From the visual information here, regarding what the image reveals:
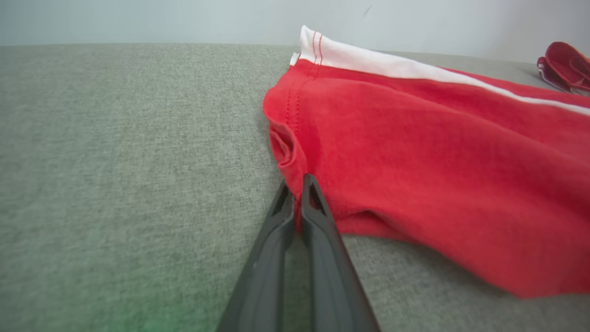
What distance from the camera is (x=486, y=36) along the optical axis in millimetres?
467

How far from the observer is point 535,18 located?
46.5cm

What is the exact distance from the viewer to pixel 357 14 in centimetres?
34.9

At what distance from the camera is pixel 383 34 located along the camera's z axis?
391mm

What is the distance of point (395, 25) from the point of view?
38.3cm

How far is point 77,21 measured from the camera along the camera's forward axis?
0.244 m

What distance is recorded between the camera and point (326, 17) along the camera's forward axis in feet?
1.102

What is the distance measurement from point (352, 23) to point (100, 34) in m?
0.350

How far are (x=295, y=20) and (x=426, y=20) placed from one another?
9.95 inches

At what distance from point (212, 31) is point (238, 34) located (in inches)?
1.38

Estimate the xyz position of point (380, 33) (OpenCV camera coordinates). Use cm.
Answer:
(15.4, -22.2, 38.7)

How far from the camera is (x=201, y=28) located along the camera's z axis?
29.4 cm

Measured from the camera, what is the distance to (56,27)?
0.787 feet

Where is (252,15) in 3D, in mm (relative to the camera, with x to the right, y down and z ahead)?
(-55, -197, 302)

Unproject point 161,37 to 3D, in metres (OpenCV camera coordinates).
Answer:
(-0.171, -0.160, 0.287)

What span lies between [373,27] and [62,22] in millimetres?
427
